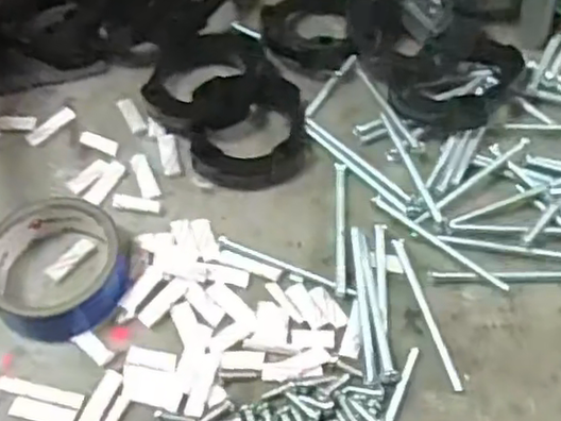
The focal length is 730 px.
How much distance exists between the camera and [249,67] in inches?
12.84

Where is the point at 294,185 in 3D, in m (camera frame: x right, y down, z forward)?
(0.006, -0.011, 0.308)

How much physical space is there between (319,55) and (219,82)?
4.7cm

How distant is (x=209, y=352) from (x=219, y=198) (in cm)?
7.1

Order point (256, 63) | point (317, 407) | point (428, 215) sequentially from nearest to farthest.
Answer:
point (317, 407)
point (428, 215)
point (256, 63)

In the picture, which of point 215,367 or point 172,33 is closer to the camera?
point 215,367

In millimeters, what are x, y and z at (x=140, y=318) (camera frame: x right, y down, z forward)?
(-52, 40, 270)

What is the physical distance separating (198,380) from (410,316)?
82 mm

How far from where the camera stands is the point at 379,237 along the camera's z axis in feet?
0.941

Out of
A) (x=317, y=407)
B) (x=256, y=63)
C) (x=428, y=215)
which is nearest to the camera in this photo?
(x=317, y=407)

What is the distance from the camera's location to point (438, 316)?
10.74 inches

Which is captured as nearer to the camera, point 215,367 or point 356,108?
point 215,367

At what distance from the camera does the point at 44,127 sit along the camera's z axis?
1.053 ft

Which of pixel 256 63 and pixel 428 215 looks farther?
pixel 256 63

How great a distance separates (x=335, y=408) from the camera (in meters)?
0.250

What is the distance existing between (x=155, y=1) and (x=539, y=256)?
20.8 cm

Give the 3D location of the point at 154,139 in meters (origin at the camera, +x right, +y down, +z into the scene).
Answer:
(-0.056, -0.031, 0.319)

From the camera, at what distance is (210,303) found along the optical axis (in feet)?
0.899

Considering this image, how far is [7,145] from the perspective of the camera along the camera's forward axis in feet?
1.044

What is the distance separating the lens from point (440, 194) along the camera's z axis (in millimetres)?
296

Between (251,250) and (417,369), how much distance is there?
78 millimetres

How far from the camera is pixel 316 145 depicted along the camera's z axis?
1.039ft

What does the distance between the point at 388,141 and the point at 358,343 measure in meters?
0.096
